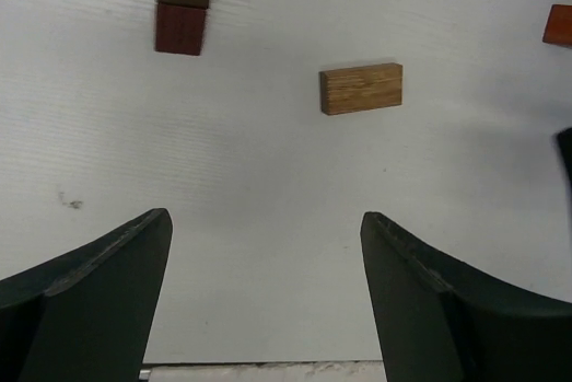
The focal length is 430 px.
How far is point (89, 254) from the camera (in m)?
0.099
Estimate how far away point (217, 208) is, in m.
0.321
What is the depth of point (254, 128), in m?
0.308
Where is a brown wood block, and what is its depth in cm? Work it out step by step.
Location: (179, 32)
Edges: (155, 27), (203, 32)
Size in the image = √((203 − 155)² + (32 − 27)²) = 48 px
True size ≈ 2.8 cm
Depth = focal length × true size ÷ size in the image = 430 × 2.8 ÷ 48 = 25.1 cm
